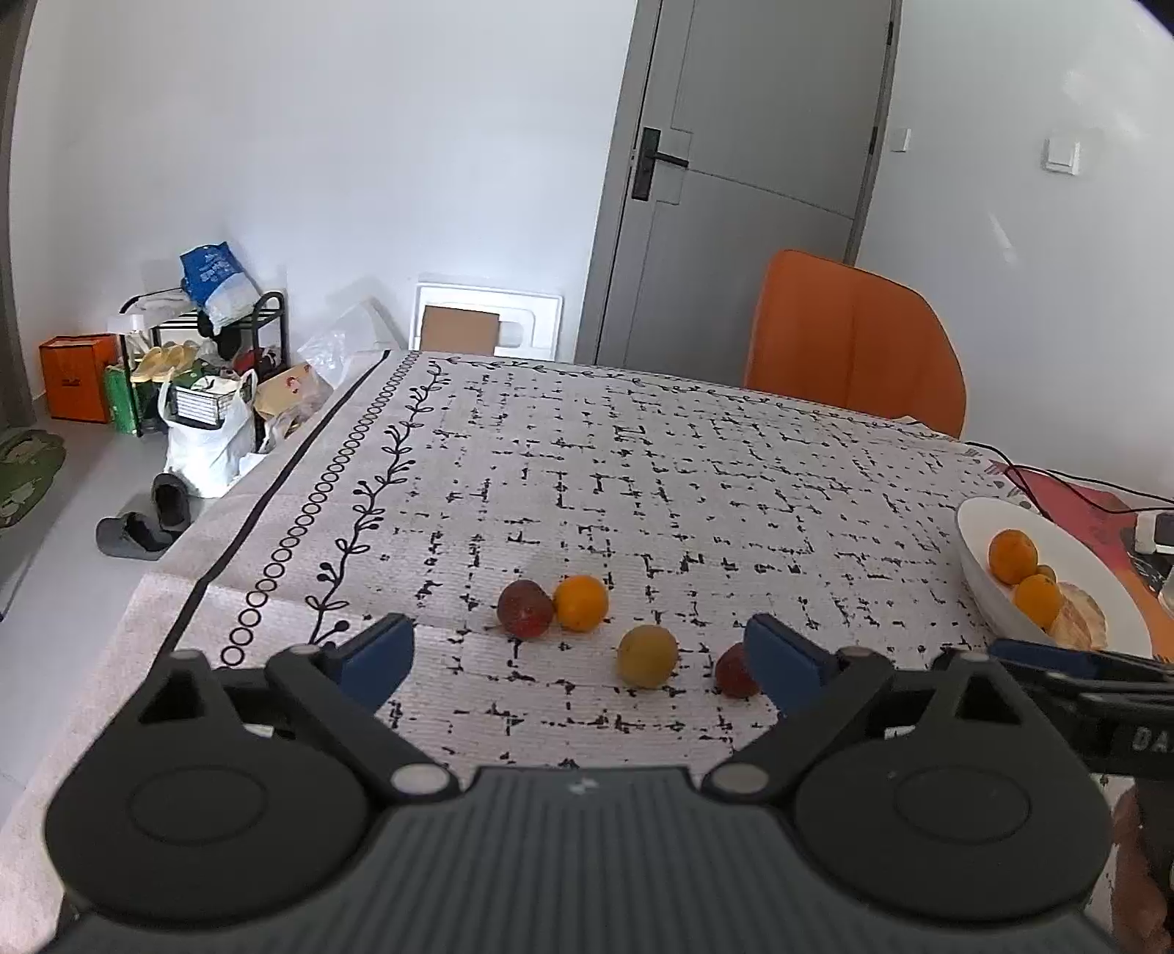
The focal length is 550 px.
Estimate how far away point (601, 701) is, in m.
0.211
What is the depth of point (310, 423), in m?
0.369
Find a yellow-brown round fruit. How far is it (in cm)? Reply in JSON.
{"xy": [646, 657], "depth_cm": 21.1}
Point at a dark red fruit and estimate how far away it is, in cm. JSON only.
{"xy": [523, 607], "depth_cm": 22.5}
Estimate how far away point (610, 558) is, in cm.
28.3
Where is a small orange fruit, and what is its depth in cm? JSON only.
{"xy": [580, 597], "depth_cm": 23.6}
